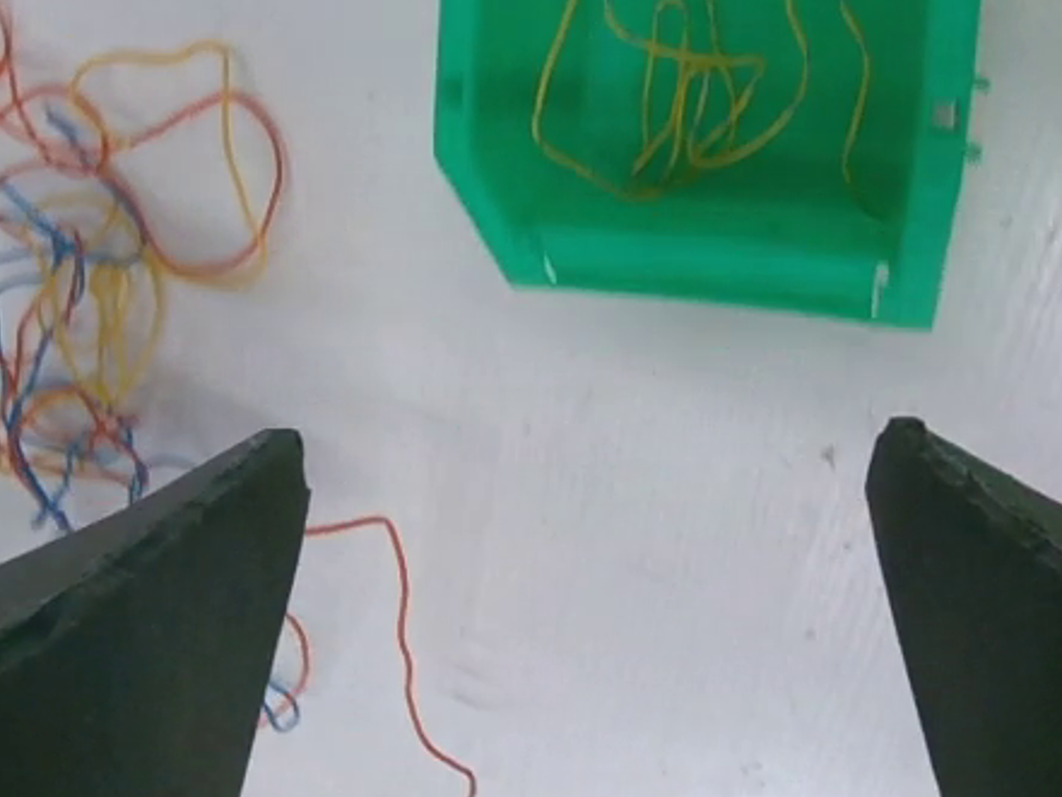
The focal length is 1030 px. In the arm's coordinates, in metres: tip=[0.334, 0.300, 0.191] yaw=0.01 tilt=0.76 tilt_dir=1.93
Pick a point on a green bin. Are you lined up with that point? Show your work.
Green bin: at (478, 140)
Going straight down, the gripper lands at: (737, 287)
Error right in the picture ≈ -0.058 m
Error up in the picture ≈ 0.040 m
Picture right, in the arm's axes = (cos(yaw), sin(yaw)) = (cos(0.01), sin(0.01)) = (1.000, 0.010)
Picture up, in the arm's axes = (-sin(yaw), cos(yaw)) = (-0.010, 1.000)
Move = error right × picture right + error up × picture up = -0.058 × (1.000, 0.010) + 0.040 × (-0.010, 1.000) = (-0.058, 0.039) m
New position = tip + move = (0.334, 0.300) + (-0.058, 0.039) = (0.276, 0.339) m
Distance to move = √((-0.058)² + 0.039²) = 0.070 m
Lined up (within 0.02 m)? 0.070 ≥ 0.02, so no
